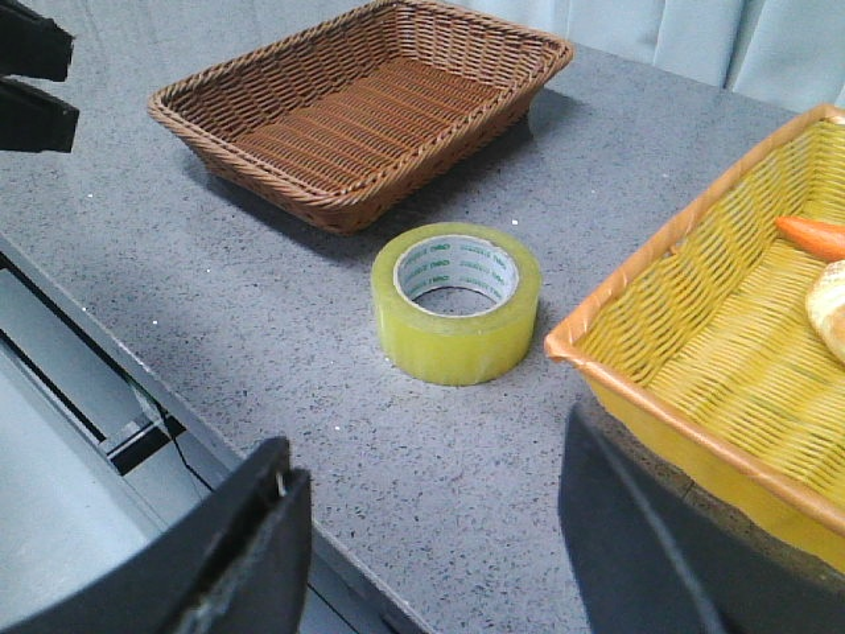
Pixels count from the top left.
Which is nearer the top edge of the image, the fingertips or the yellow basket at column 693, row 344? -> the yellow basket at column 693, row 344
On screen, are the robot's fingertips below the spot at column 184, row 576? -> no
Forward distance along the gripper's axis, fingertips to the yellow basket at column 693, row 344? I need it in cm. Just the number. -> 29.1
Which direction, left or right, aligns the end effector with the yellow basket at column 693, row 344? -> right
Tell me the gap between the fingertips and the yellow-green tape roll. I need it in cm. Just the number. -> 27.9
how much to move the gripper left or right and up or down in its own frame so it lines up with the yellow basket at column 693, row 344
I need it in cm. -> 17.4 right, 10.4 down
